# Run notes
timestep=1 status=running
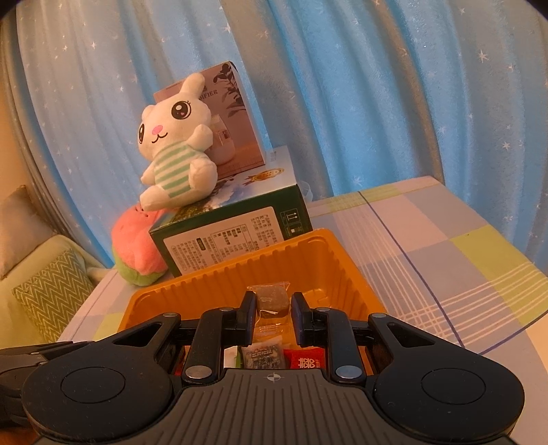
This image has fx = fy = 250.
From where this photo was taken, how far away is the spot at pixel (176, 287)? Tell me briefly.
About 30.3 cm from the camera.
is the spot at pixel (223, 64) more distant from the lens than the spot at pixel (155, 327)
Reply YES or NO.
YES
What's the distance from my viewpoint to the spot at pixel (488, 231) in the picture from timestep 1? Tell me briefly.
Approximately 27.8 cm.
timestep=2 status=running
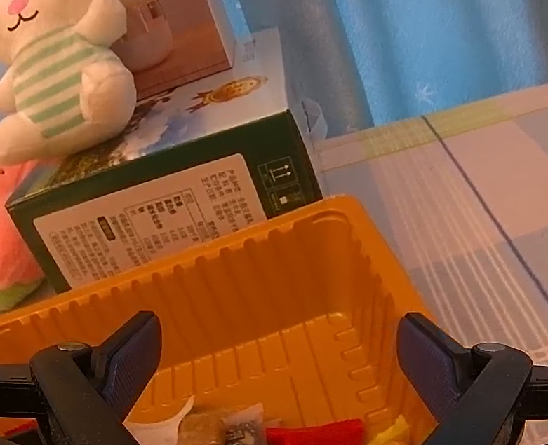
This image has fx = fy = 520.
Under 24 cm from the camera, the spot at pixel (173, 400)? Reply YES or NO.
NO
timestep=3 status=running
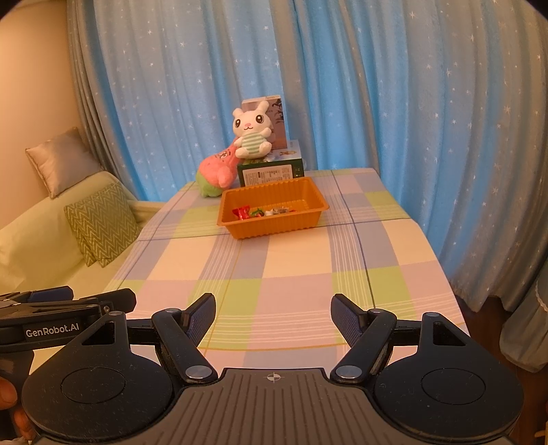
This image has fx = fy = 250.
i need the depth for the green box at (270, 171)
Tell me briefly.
78.1 cm.
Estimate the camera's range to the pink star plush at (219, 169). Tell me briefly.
Approximately 85.7 cm.
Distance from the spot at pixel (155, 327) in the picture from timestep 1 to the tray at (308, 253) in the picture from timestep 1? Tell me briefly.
Just about 23.3 cm.
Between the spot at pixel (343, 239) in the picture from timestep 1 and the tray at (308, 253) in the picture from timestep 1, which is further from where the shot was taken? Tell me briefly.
The spot at pixel (343, 239) in the picture from timestep 1 lies farther out.
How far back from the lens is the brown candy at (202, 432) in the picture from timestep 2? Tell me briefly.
Roughly 24.4 cm.
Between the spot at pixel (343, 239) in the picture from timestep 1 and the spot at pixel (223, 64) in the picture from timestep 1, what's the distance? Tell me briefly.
33.4 cm or so.
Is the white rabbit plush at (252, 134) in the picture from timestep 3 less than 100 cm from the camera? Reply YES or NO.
YES
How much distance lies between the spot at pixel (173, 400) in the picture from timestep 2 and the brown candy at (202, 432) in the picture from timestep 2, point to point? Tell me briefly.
I get 7.3 cm.
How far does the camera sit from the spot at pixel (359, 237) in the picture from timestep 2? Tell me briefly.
The spot at pixel (359, 237) in the picture from timestep 2 sits about 28.1 cm away.
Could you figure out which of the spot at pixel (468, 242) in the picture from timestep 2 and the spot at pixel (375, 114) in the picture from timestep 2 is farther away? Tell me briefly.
I'd go with the spot at pixel (375, 114) in the picture from timestep 2.
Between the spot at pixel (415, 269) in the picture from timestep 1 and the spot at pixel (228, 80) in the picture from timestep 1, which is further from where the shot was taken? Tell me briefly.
Farther: the spot at pixel (228, 80) in the picture from timestep 1
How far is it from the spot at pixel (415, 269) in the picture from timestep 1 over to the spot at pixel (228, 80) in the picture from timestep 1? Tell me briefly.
Close to 37.9 cm.
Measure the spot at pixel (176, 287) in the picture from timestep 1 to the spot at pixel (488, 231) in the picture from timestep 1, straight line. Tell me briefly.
Roughly 44.1 cm in a straight line.
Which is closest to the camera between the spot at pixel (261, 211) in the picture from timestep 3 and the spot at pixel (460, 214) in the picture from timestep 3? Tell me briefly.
The spot at pixel (261, 211) in the picture from timestep 3 is closer.
